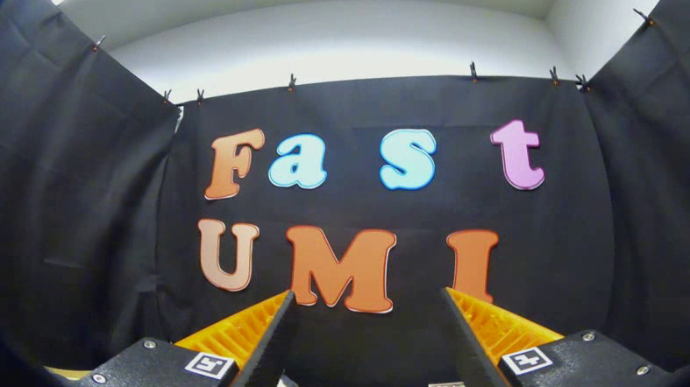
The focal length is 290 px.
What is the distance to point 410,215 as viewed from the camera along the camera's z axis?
874mm

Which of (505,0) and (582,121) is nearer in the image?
(582,121)

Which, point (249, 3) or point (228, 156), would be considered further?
point (249, 3)

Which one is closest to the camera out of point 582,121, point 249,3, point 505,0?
point 582,121

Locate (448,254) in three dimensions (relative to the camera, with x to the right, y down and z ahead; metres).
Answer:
(0.308, 0.215, 0.813)

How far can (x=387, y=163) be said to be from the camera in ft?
3.094

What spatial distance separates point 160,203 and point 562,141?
5.614ft

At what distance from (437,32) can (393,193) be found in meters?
1.168

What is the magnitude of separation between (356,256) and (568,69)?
1616 mm

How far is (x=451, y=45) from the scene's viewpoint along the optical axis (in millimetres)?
1270

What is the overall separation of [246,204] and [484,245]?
846mm

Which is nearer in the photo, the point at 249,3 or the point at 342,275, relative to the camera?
the point at 342,275

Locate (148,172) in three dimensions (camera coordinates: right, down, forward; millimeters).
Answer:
(-932, -93, 1130)

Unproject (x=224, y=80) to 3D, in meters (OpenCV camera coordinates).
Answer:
(-0.715, -0.741, 1.454)

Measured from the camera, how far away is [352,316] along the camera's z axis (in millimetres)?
825

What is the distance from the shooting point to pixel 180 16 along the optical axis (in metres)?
1.658

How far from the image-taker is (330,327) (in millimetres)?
830

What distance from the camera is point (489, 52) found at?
1224 millimetres

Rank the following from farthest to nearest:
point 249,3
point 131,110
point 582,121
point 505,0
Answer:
1. point 249,3
2. point 505,0
3. point 131,110
4. point 582,121

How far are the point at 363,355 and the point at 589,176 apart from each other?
1.049 metres

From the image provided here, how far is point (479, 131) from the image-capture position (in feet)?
2.971

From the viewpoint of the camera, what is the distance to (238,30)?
1.616 metres

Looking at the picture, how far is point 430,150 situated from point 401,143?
10.3 cm
